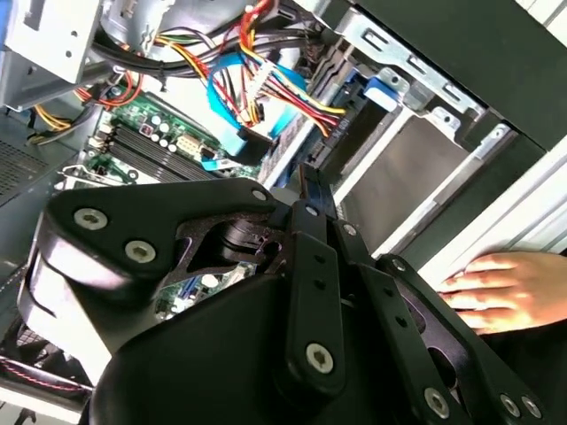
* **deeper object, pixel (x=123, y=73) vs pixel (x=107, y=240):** pixel (x=123, y=73)
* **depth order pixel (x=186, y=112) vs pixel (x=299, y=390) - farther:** pixel (x=186, y=112)
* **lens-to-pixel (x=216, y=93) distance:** 0.160 m
